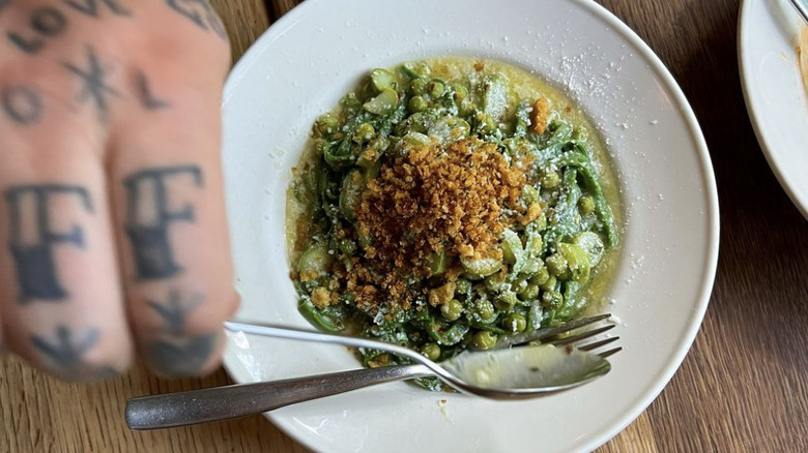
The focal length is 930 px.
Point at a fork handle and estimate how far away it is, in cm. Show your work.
Position in the image: (254, 397)
Endpoints: (127, 418), (428, 368)
Size in pixels = √((428 − 127)² + (418 − 368)²) = 305 px
Actual size ≈ 12.5 cm
Depth = focal length × actual size ÷ size in pixels = 930 × 12.5 ÷ 305 = 38.1 cm
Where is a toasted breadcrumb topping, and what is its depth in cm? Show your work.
Position in the image: (432, 219)
Endpoints: (349, 290), (500, 153)
Size in pixels = √((500 − 349)² + (290 − 153)²) = 204 px
Actual size ≈ 8.9 cm
Depth = focal length × actual size ÷ size in pixels = 930 × 8.9 ÷ 204 = 40.6 cm
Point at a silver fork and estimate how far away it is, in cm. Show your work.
Position in the image: (345, 381)
Endpoints: (125, 410), (614, 339)
Size in pixels = √((614 − 125)² + (410 − 339)²) = 494 px
Actual size ≈ 20.3 cm
Depth = focal length × actual size ÷ size in pixels = 930 × 20.3 ÷ 494 = 38.2 cm
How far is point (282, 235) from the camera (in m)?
0.436
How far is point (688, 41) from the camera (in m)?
0.461
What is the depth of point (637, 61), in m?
0.428
